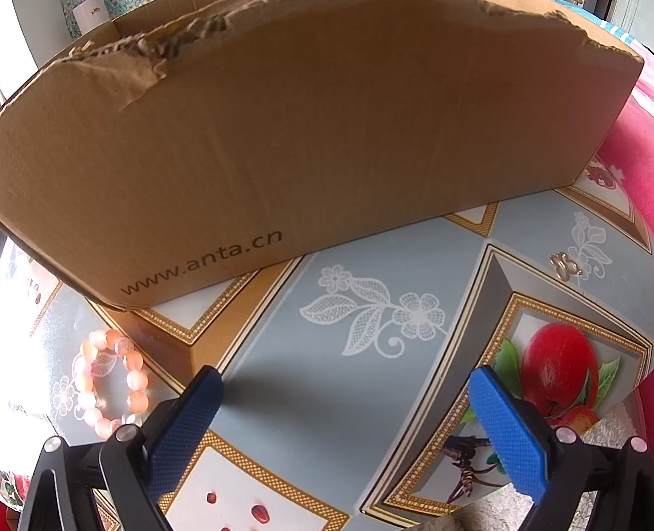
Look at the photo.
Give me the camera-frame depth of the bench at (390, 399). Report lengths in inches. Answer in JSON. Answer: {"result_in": 4.2}
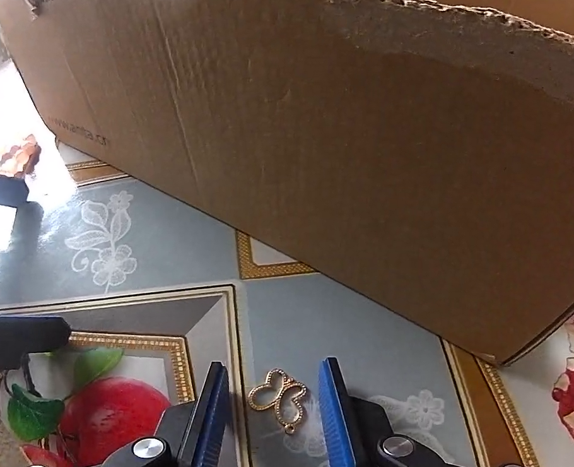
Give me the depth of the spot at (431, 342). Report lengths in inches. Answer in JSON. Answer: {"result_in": 5.2}
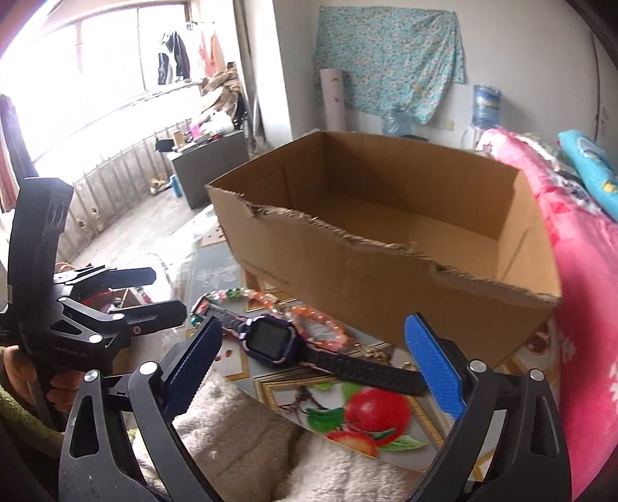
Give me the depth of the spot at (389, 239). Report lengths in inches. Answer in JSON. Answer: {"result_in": 12.2}
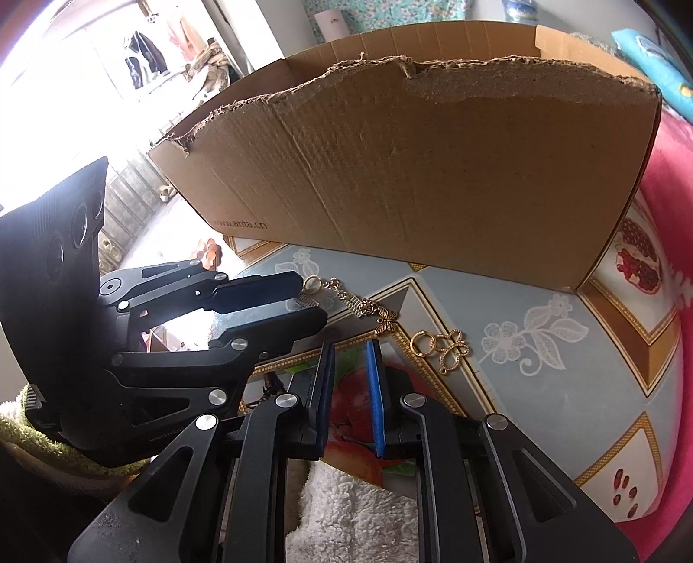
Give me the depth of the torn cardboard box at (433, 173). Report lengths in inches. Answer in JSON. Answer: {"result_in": 4.0}
